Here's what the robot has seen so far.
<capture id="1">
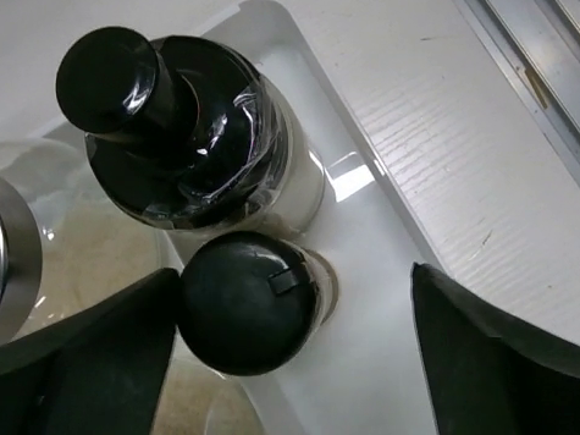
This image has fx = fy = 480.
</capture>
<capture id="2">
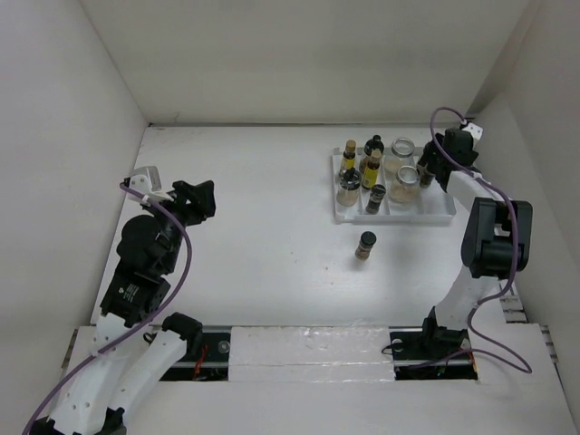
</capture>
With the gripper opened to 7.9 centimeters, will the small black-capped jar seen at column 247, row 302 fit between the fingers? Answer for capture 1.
yes
